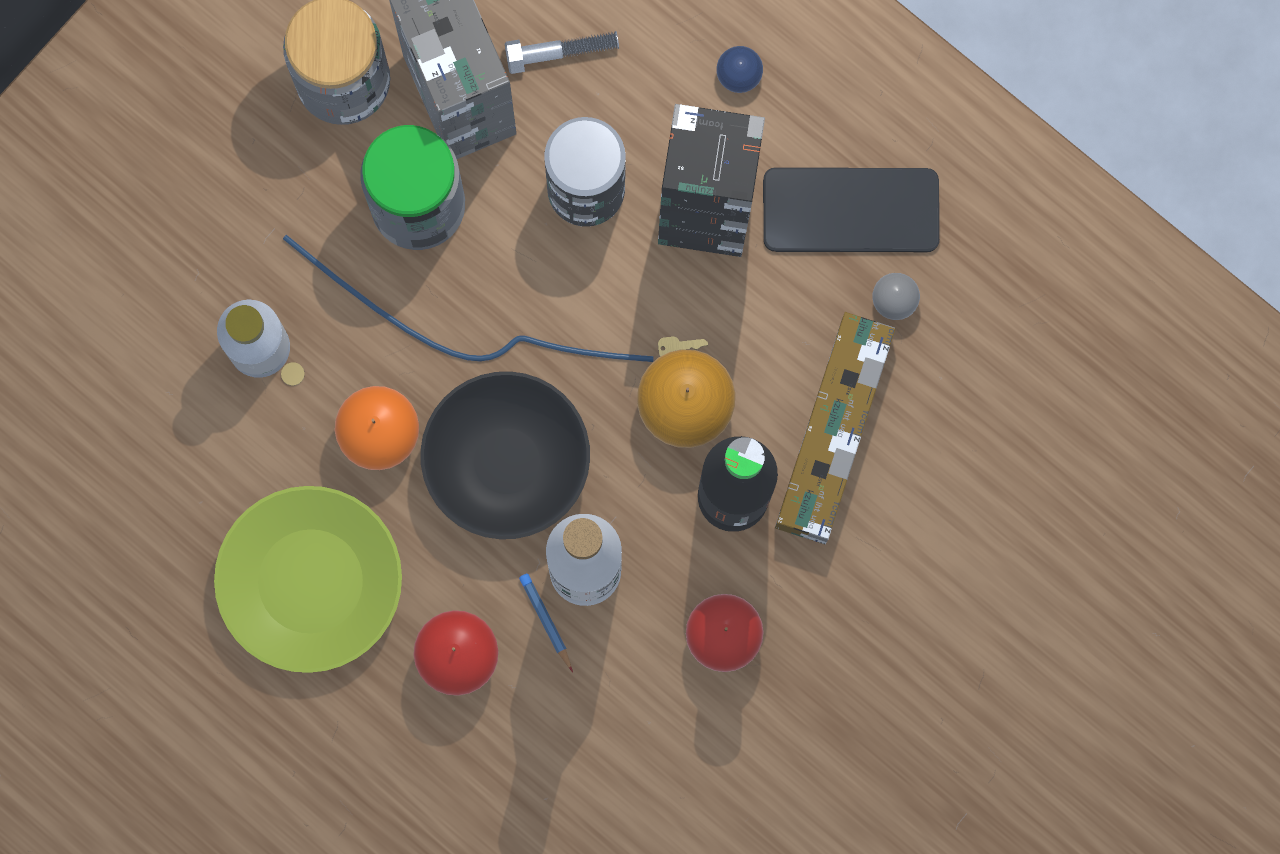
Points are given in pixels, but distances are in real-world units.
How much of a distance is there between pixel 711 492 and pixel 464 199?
0.357m

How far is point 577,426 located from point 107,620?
0.423 m

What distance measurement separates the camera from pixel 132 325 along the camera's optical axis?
2571 mm

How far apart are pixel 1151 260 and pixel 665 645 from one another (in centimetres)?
52.8

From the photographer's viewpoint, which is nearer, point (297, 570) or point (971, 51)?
point (297, 570)

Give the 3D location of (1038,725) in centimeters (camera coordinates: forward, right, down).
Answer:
(252.6, 33.1, 24.8)

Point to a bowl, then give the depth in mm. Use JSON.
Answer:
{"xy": [505, 455], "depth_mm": 2553}

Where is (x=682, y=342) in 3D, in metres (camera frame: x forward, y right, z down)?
(2.570, 0.036, -0.071)

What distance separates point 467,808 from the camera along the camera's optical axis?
2.512m

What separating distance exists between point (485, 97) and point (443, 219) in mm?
118

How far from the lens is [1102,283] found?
2.584 meters

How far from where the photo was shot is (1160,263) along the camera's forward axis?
2587mm

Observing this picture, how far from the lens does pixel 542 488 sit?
254.9cm

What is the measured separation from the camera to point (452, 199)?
97.65 inches

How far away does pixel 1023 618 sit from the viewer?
99.99 inches

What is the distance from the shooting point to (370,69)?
2497 millimetres

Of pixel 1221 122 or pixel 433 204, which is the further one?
pixel 1221 122
